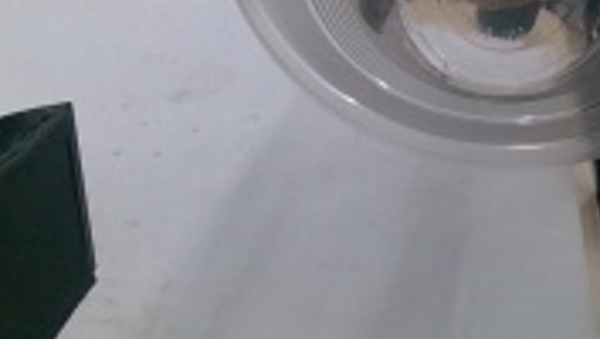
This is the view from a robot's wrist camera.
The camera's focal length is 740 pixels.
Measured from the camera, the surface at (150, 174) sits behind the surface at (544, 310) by 6.3 cm.
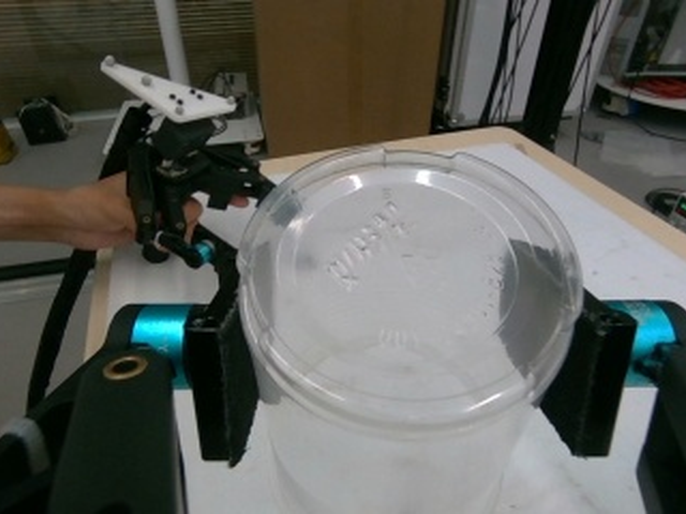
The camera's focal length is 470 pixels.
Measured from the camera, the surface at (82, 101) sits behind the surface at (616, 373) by 210.6 cm.
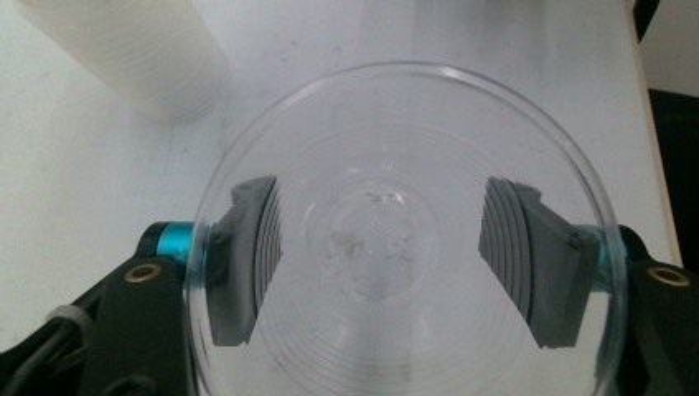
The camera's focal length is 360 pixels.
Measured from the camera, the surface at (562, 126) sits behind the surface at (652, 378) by 16.5 cm.
